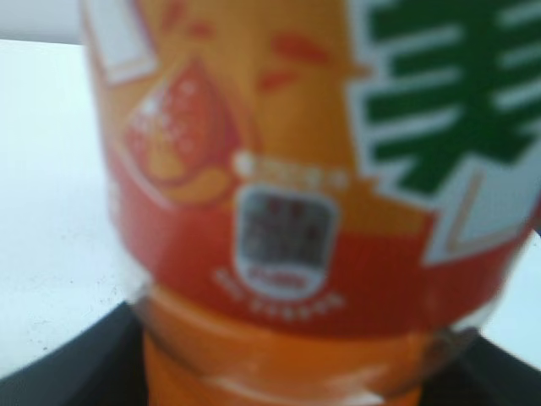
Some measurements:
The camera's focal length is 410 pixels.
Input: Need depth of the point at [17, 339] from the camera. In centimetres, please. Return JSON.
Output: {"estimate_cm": 14.5}
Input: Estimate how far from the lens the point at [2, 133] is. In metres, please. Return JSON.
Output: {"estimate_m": 0.240}
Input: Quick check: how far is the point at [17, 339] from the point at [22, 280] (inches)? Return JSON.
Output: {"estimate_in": 1.1}
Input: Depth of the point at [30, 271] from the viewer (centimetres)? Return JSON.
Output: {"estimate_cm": 16.9}
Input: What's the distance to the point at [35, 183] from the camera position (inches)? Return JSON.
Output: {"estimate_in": 8.3}
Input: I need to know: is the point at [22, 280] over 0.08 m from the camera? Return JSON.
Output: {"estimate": true}
